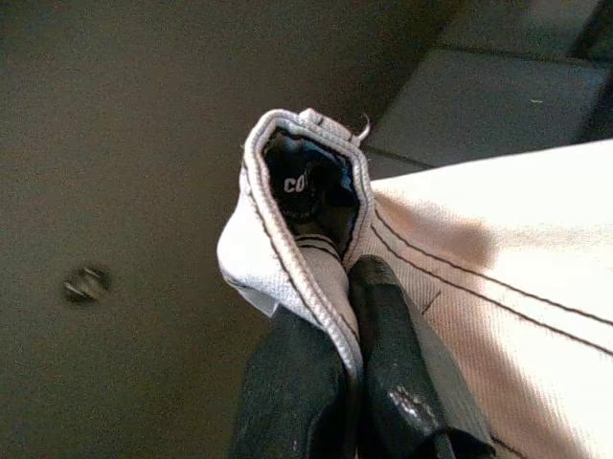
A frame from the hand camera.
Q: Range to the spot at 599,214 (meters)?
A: Roughly 0.096 m from the viewpoint.
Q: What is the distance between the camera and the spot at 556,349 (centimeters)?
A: Estimated at 8.8 cm.
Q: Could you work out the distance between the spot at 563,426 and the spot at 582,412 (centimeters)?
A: approx 0.5 cm
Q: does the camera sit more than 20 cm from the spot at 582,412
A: no
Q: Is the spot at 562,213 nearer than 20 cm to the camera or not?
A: yes
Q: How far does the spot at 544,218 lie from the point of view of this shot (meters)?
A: It's 0.101 m away.
